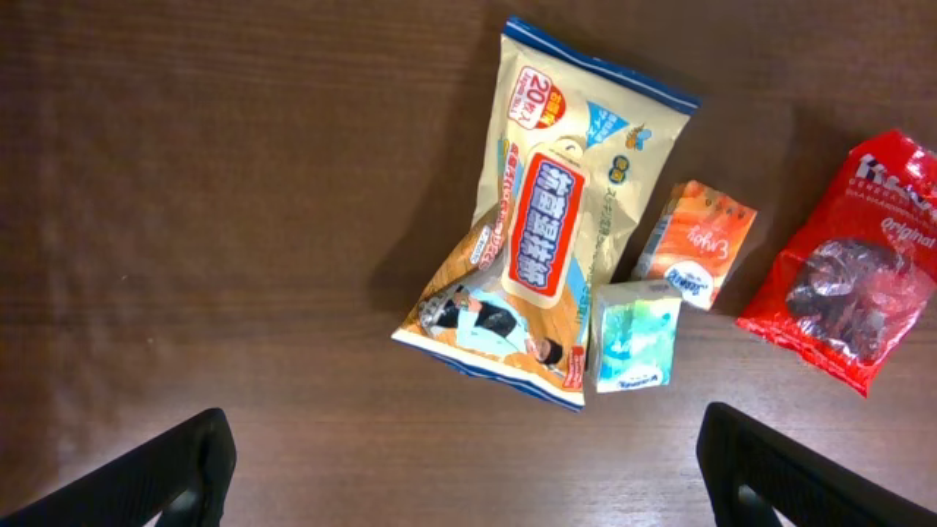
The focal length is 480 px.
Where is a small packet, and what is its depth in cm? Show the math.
Position in the image: (704, 224)
Opposite edges: (675, 285), (719, 192)
Span in pixels = √((719 − 675)² + (285 − 192)²) = 103 px
Real span ≈ 6.9 cm
Distance = focal length × real span / span in pixels = 480 × 6.9 / 103 = 32.2 cm
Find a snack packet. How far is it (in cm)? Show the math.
Position in the image: (587, 123)
Opposite edges: (483, 376), (602, 61)
Span in pixels = √((602 − 483)² + (376 − 61)²) = 337 px
Real span ≈ 21.7 cm
Distance = focal length × real span / span in pixels = 480 × 21.7 / 337 = 30.9 cm
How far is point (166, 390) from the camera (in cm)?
32.4
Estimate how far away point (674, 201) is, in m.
0.320
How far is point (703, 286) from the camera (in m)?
0.320
